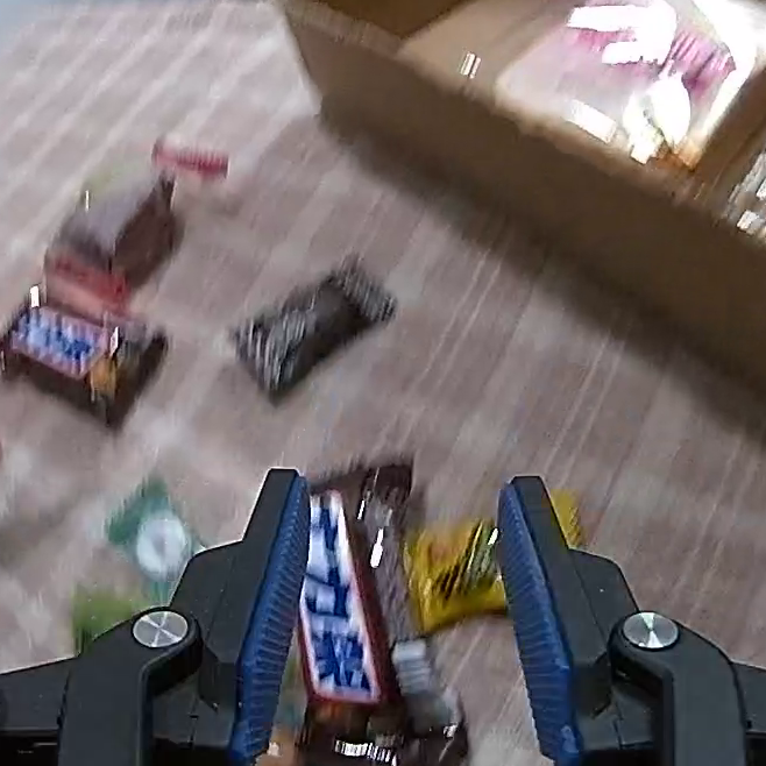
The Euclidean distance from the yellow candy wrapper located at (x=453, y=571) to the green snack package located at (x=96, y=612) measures 4.2 inches.
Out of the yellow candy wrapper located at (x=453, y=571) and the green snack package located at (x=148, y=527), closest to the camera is the yellow candy wrapper.
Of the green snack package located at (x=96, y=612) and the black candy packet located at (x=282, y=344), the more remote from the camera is the black candy packet.
